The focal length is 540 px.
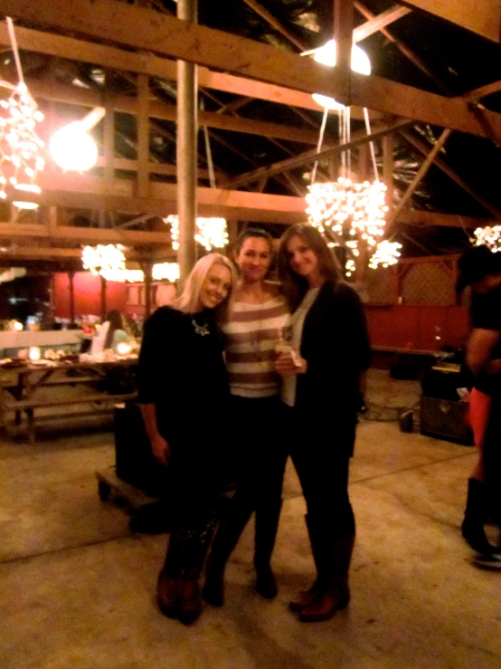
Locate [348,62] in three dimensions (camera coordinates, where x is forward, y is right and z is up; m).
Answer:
(3.29, 0.59, 1.64)

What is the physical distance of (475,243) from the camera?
9.30 metres

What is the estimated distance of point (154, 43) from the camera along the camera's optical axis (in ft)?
8.54

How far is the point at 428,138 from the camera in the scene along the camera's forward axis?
768 centimetres

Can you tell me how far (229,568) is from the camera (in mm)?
2947

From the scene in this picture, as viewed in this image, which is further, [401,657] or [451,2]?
[451,2]

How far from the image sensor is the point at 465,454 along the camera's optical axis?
519 centimetres

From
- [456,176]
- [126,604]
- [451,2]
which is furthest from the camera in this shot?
[456,176]

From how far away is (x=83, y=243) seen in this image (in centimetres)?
1197

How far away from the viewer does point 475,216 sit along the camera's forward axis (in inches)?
372

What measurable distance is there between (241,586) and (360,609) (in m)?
0.59

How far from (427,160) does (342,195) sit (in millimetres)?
1635

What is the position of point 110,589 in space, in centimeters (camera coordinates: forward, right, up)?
(272, -70, -127)

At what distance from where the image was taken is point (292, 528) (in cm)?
350

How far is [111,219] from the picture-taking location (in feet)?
41.1

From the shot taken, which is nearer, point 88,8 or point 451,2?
point 88,8

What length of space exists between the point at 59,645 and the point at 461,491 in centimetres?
310

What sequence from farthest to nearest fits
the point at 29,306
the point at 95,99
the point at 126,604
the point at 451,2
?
the point at 29,306, the point at 95,99, the point at 451,2, the point at 126,604

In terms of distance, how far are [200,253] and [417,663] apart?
28.6 ft

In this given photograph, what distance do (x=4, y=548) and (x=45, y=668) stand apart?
128cm

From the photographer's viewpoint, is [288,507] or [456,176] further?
[456,176]

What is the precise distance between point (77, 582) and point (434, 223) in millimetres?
7538

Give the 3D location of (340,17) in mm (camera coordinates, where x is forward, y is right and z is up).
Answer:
(3420, 565, 1989)
